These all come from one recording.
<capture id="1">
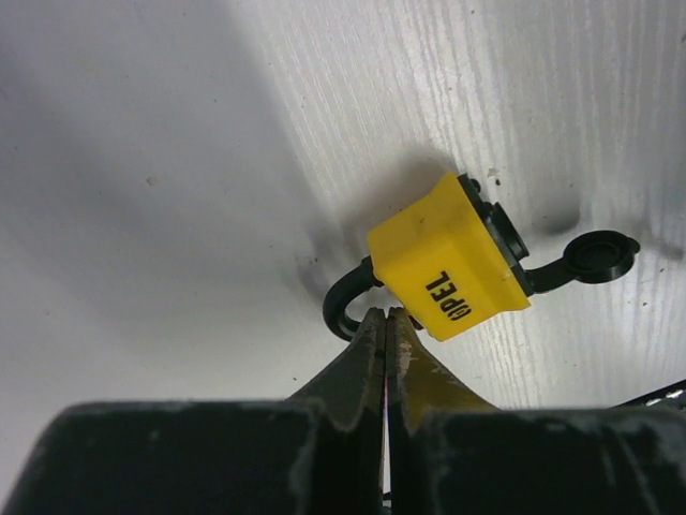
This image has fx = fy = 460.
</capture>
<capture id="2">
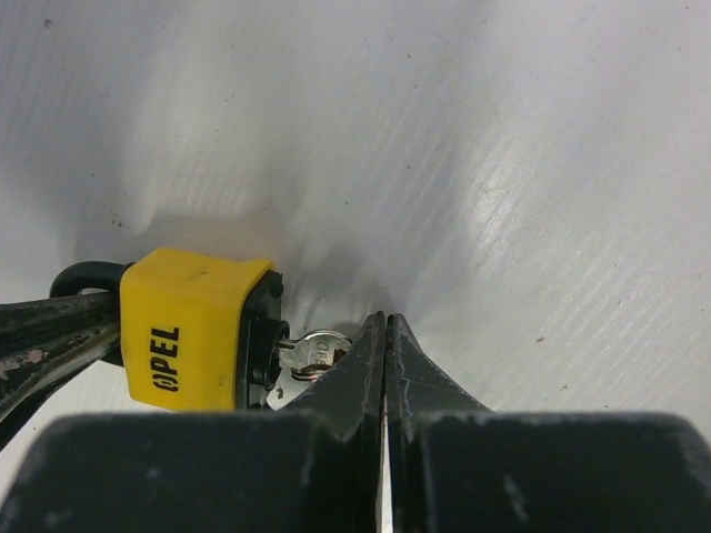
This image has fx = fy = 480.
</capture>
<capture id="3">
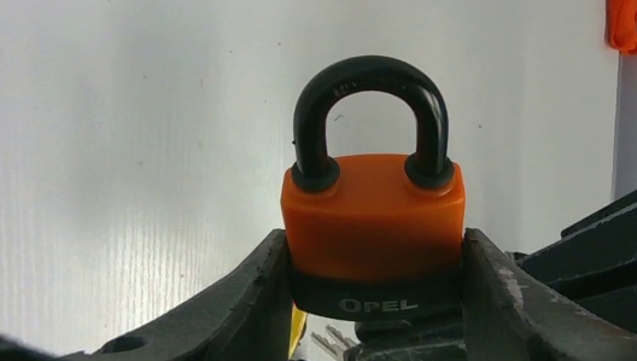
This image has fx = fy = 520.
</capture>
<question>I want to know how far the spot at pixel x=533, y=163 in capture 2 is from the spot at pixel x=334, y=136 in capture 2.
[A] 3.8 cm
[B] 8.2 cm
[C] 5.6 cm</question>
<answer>C</answer>
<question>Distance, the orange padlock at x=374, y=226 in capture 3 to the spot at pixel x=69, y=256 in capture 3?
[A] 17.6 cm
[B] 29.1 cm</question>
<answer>B</answer>
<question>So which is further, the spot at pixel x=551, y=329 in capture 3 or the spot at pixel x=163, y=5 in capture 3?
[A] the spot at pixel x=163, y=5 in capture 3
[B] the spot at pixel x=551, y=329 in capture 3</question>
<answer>A</answer>
